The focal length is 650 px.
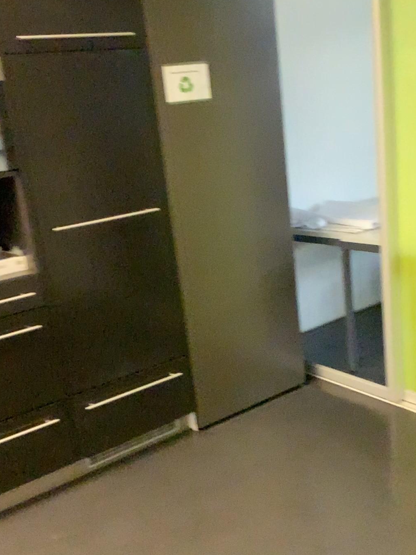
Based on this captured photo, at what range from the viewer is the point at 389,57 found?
2625 mm

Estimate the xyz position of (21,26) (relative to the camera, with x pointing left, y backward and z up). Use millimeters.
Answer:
(640, -2258, 860)

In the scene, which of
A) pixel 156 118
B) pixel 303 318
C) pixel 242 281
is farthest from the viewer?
pixel 303 318

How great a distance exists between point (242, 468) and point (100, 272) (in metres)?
0.97

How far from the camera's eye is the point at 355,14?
155 inches

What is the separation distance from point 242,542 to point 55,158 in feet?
4.92

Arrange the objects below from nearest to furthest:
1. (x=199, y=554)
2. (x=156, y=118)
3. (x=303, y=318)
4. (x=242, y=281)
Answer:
1. (x=199, y=554)
2. (x=156, y=118)
3. (x=242, y=281)
4. (x=303, y=318)

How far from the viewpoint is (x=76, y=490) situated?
2.58 meters

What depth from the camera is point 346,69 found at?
410 centimetres

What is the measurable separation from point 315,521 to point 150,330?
40.3 inches

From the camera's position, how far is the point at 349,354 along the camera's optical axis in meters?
3.66

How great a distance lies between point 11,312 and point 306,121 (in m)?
2.31

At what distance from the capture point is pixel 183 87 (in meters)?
2.70

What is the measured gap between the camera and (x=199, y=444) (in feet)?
9.38

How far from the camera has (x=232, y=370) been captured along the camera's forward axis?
3.07m

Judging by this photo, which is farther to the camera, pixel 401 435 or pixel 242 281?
pixel 242 281

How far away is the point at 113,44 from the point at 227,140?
2.14 feet

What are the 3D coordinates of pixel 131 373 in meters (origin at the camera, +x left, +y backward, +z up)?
(0.32, -2.74, -0.40)

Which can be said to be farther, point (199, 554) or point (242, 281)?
point (242, 281)

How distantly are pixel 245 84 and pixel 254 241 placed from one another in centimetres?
70

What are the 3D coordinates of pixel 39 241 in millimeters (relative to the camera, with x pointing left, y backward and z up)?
(625, -2431, 133)

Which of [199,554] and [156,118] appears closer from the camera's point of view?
[199,554]

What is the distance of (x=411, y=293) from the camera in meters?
2.88
